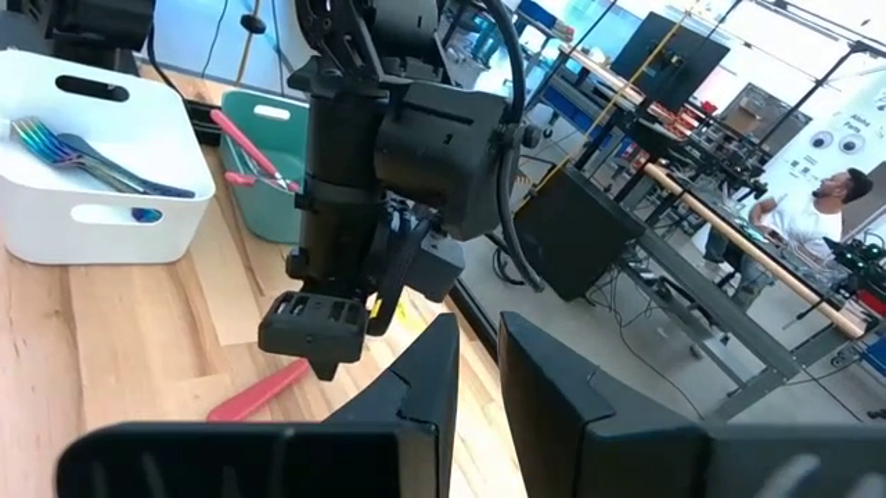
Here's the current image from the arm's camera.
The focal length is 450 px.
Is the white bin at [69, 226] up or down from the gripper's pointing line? Down
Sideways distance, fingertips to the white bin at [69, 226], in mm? Left by 282 millimeters
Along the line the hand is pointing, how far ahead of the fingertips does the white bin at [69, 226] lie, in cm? Around 21.5 centimeters
